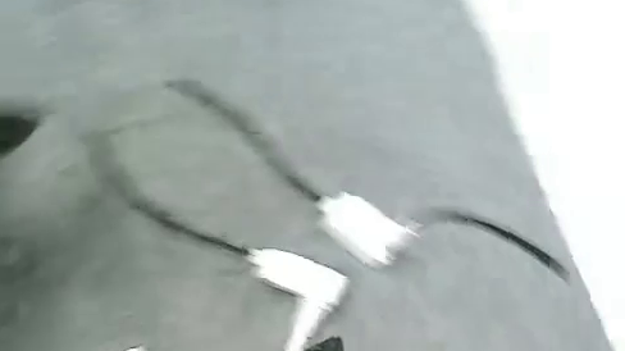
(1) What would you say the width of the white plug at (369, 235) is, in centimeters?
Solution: 3.5 centimeters
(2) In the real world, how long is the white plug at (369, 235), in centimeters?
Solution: 6.6 centimeters
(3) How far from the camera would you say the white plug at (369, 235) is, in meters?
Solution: 0.407 meters
